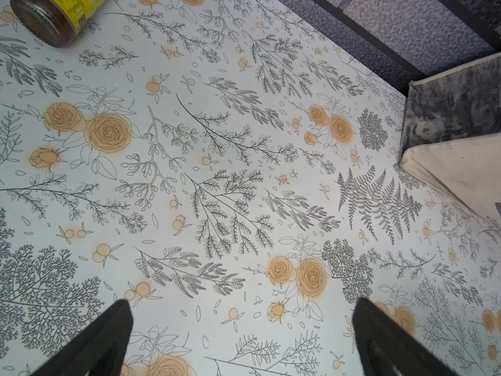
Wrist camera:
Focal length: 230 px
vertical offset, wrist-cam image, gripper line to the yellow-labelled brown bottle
Target offset 12.4 centimetres up.
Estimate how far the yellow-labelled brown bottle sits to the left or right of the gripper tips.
From here, 15.4 centimetres to the left.
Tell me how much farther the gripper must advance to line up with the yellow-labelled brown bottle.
That'd be 16.9 centimetres.
